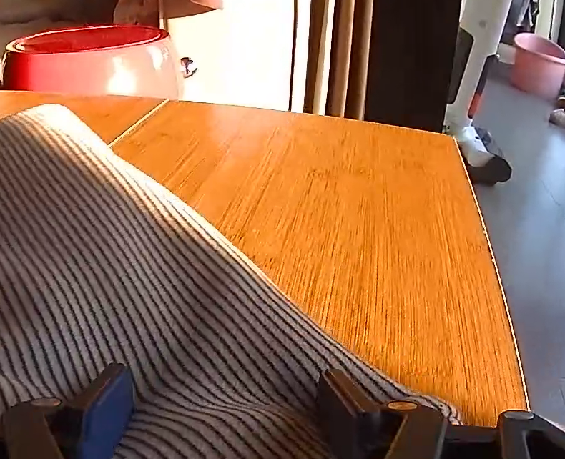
What's the range from the camera to the surface at [61, 201]?
=> The camera is 8 in from the surface at [61, 201].
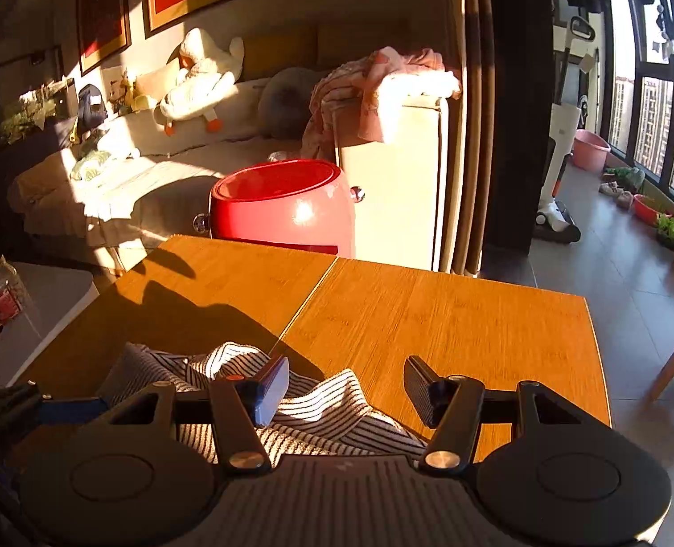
What's the range from the camera to the surface at [341, 153]?
=> The camera is 28 in from the surface at [341, 153].
